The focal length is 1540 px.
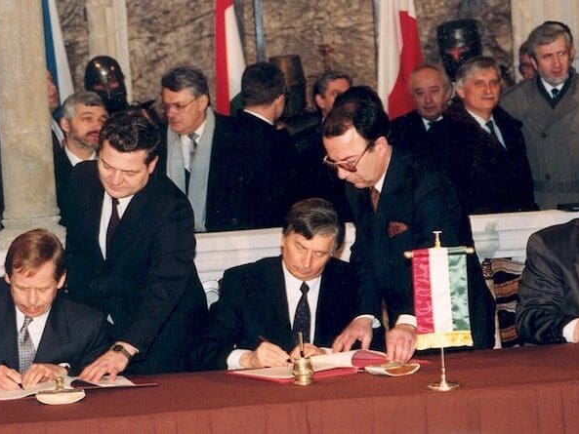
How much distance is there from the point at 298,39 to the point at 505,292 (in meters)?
5.09

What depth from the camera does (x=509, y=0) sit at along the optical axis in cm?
1106

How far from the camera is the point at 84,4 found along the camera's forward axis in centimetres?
1071

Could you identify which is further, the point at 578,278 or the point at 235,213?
the point at 235,213

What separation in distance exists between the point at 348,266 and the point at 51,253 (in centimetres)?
113

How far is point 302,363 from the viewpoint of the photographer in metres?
4.76

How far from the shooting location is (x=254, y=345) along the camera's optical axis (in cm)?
552

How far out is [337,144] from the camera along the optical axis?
516 centimetres

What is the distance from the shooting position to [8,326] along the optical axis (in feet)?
17.0

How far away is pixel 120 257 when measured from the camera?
5516mm

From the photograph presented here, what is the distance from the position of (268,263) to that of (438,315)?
1.07m

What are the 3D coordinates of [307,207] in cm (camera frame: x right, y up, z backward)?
(6, 3, -537)

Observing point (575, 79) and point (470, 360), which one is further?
point (575, 79)

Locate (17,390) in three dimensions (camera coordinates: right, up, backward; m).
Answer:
(-0.86, -0.55, -4.84)

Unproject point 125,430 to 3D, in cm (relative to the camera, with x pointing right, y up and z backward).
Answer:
(-47, -61, -439)

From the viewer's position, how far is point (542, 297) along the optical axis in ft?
18.0

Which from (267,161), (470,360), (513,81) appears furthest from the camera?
(513,81)

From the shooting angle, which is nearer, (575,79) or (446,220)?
(446,220)

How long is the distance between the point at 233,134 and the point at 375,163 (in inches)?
76.0

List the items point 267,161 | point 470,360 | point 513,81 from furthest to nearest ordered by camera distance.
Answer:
1. point 513,81
2. point 267,161
3. point 470,360

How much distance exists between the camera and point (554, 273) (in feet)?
18.1

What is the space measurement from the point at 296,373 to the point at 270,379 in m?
0.13

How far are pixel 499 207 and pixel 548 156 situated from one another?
622mm
